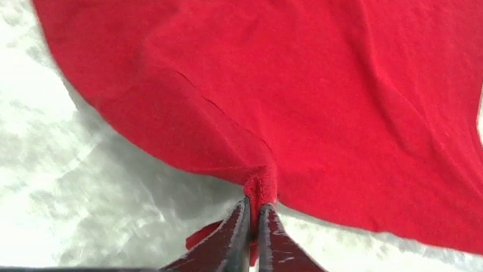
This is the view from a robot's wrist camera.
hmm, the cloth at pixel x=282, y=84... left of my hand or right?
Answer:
Pretty sure it's right.
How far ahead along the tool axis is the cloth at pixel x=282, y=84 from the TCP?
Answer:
Estimated 24.4 cm.
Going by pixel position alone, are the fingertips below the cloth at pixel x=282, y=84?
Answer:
Yes.
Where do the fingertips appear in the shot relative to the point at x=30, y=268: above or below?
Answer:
The fingertips appear above the point at x=30, y=268 in the shot.
